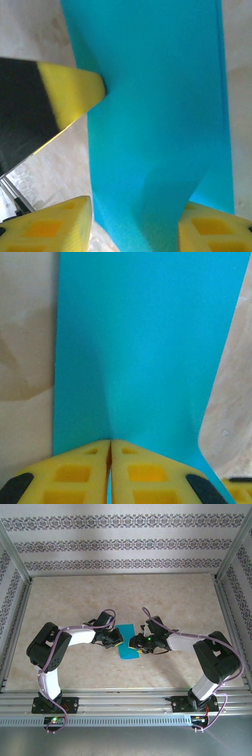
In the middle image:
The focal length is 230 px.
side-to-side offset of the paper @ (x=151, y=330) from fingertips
That's 1.5 cm right.
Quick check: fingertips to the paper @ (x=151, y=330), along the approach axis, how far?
Approx. 1.3 cm.
